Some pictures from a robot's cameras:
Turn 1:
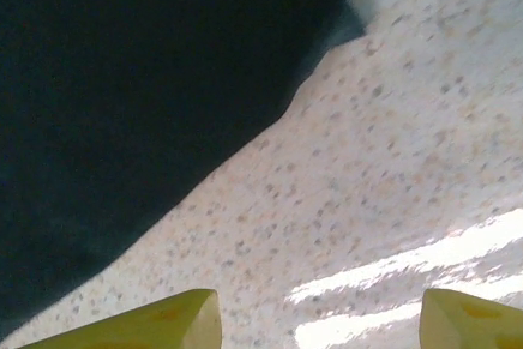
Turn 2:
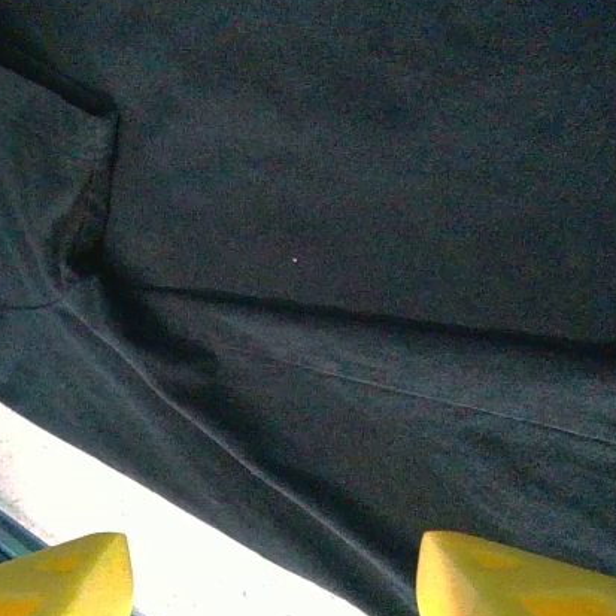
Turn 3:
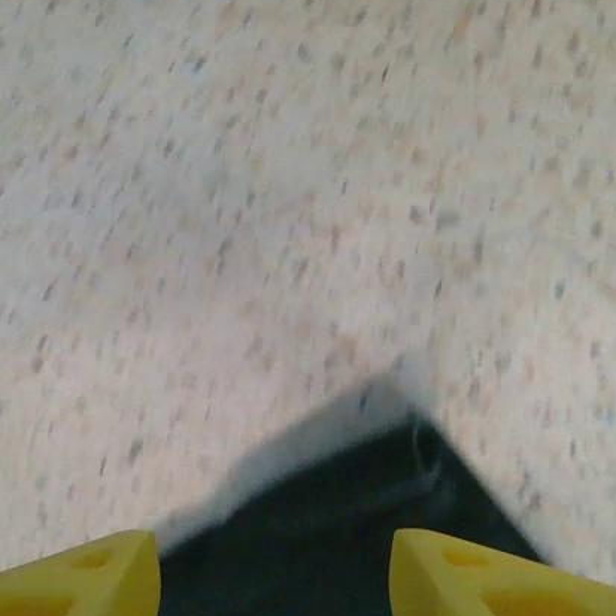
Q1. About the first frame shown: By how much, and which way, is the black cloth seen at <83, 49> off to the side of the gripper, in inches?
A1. Left 3.6 in

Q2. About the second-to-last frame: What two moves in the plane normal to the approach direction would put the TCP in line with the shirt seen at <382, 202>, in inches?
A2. Right 1.5 in, then up 1.0 in

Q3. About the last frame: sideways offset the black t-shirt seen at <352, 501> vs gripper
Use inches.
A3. Right 0.8 in

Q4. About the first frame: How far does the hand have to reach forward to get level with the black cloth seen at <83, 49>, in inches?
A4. 4.3 in

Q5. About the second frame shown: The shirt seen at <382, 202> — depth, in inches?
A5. 8.0 in

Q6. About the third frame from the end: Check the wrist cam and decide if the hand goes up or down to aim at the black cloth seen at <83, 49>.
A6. Up

